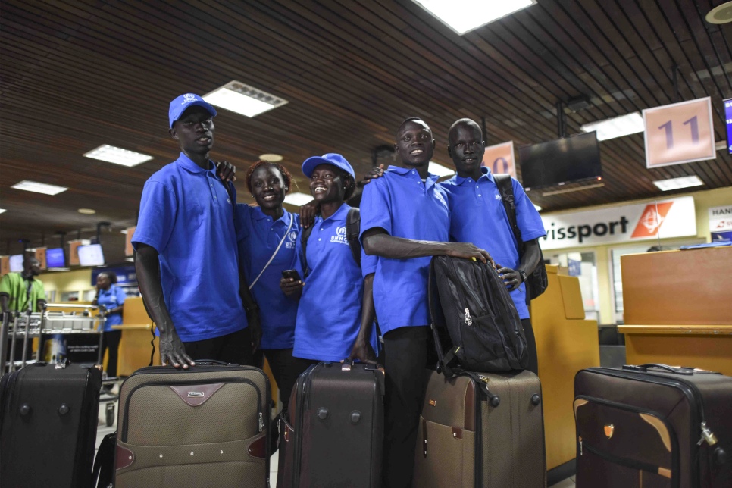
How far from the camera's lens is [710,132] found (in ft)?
16.6

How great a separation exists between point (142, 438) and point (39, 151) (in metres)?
7.41

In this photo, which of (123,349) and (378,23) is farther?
(123,349)

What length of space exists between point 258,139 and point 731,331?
6046mm

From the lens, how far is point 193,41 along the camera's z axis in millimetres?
4641

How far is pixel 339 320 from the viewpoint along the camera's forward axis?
1972 mm

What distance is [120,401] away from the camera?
156 cm

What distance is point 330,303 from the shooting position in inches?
78.5

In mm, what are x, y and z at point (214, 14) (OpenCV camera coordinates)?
(-1273, -1927, 4254)

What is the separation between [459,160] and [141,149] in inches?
257

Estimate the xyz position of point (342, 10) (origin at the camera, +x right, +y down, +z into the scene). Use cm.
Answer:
(-19, -196, 427)

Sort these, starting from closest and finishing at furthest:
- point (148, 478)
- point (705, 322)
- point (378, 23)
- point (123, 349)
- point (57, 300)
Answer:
point (148, 478) → point (705, 322) → point (378, 23) → point (123, 349) → point (57, 300)

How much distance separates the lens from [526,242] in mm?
2135

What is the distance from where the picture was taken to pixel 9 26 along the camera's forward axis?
436cm

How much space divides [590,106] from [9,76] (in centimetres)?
659

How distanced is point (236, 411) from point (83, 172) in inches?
322

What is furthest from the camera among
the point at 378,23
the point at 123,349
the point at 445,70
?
the point at 123,349

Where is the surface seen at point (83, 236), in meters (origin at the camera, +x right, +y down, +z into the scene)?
(-7.85, -0.20, 14.12)

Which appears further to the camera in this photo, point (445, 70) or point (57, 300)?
point (57, 300)

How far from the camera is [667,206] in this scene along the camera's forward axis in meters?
10.5

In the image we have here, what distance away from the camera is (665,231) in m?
10.4

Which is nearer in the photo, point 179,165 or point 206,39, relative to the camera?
point 179,165

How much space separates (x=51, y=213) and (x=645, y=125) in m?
11.7
